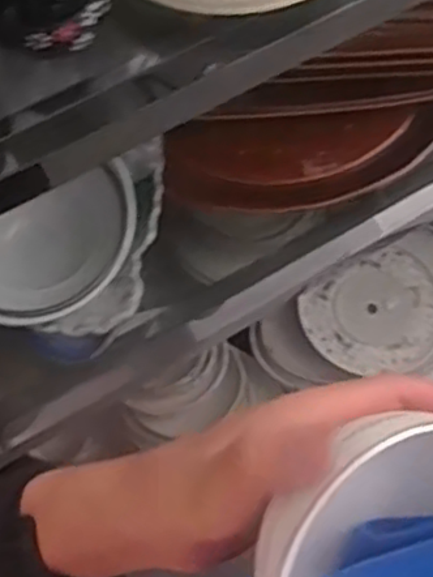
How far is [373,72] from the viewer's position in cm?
90.4

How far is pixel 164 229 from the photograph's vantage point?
3.040ft

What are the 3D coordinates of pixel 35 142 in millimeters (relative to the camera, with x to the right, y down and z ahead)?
(-144, -117, 617)

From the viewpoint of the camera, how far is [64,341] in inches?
34.13

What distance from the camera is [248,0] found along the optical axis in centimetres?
60.6

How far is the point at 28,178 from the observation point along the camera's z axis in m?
0.620

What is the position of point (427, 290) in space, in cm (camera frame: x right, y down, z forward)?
(35.1, 0.2, 130.0)

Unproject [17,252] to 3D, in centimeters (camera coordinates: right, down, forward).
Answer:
(-21.0, -3.9, 82.2)

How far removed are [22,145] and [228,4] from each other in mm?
198

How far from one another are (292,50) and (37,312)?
35.7 cm

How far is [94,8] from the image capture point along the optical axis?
0.590 meters

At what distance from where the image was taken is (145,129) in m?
0.652

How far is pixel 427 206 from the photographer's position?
3.406 ft

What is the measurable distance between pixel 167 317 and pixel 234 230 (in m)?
0.135

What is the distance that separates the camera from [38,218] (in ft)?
2.777

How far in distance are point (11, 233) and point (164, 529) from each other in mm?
606

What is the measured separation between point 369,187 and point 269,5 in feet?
1.273

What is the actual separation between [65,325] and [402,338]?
2.023 feet
